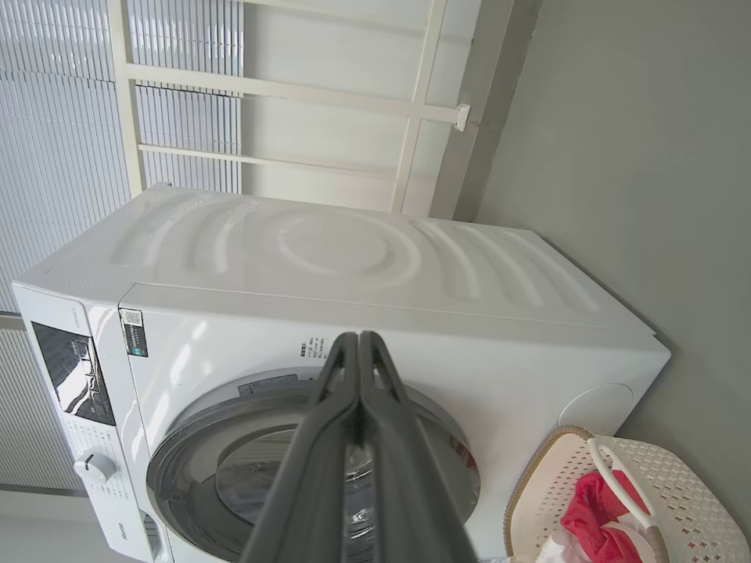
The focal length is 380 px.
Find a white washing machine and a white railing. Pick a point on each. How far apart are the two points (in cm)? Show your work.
White washing machine: pixel (188, 307), depth ≈ 45.6 cm
White railing: pixel (411, 108), depth ≈ 117.5 cm
Difference in the image plane ≈ 68.7 cm
Depth difference = 117.5 - 45.6 = 71.9 cm
Straight-line distance = √(difference in the image plane² + depth difference²) = √(68.7² + 71.9²) = 99.4 cm
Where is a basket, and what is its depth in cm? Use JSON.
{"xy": [693, 530], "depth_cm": 37.1}
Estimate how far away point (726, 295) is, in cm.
44.7
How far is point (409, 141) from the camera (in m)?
1.217
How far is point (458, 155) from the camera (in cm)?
120.0
